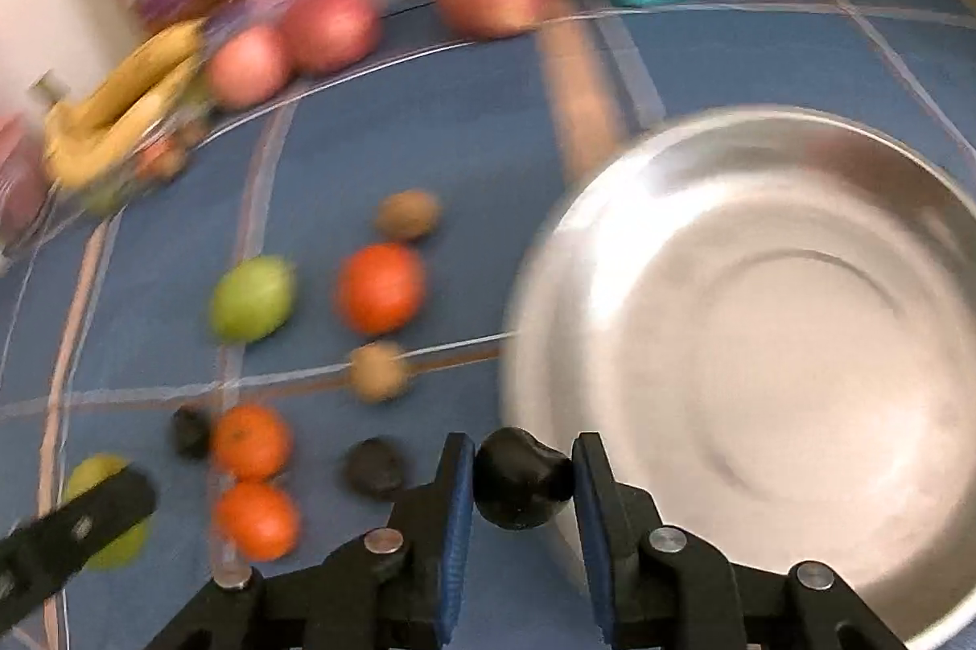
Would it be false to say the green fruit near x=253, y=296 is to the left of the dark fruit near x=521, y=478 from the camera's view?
No.
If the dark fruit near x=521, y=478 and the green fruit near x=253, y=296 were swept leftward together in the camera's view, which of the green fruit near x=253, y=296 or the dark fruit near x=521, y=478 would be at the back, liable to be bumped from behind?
The dark fruit.
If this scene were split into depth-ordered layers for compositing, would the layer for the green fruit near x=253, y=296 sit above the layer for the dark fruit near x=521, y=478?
No.
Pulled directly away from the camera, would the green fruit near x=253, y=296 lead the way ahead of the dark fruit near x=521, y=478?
Yes.
